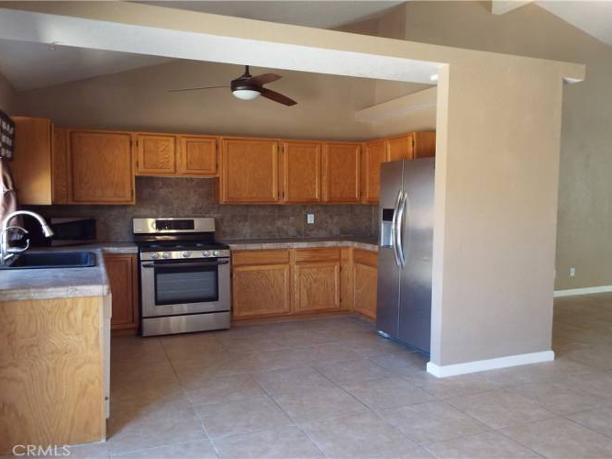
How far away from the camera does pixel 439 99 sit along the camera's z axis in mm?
3822

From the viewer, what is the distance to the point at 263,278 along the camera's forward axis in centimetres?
537

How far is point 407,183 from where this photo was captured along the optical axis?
437cm

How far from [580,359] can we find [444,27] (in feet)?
12.3

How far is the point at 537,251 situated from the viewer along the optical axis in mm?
4130

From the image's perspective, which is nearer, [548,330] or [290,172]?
[548,330]

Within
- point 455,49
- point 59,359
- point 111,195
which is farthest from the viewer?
point 111,195

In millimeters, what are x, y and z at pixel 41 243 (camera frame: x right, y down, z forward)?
(-2425, 131, 4724)

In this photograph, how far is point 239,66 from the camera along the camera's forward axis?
567 cm

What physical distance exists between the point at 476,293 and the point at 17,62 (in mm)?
3954

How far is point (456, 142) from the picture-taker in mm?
3766

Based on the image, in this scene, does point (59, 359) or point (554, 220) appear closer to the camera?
point (59, 359)

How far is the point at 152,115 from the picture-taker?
17.9 feet

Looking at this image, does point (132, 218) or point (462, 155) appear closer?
point (462, 155)

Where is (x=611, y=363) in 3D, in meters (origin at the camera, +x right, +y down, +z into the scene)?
(2.51, 1.10, 4.18)

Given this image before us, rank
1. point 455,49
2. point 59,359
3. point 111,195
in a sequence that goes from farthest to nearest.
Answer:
point 111,195
point 455,49
point 59,359

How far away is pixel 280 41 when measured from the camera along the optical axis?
3148mm

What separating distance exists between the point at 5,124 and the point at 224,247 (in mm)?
2198

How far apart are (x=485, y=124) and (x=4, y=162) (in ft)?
11.6

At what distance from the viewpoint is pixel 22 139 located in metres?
4.27

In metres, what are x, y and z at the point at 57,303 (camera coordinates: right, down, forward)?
(-1.29, 0.38, 2.67)

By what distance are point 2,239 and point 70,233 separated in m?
1.55

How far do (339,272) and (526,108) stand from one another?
2.60 meters
